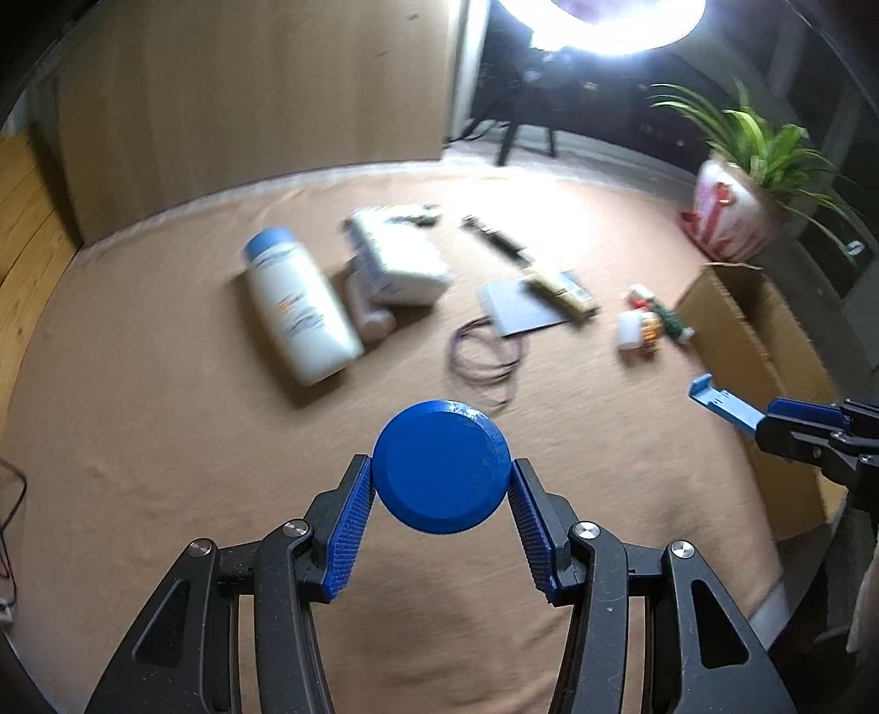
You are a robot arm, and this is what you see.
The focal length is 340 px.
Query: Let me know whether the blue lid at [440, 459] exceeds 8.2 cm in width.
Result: no
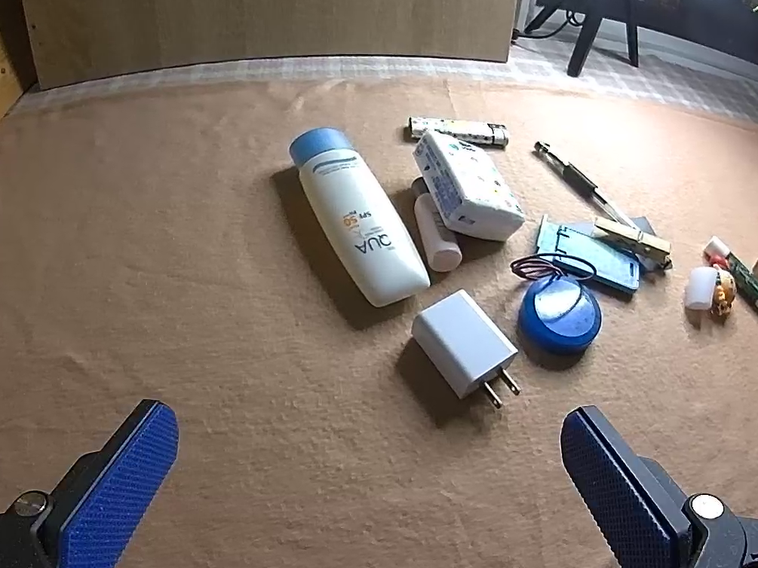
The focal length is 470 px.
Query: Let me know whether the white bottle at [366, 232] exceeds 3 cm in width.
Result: yes
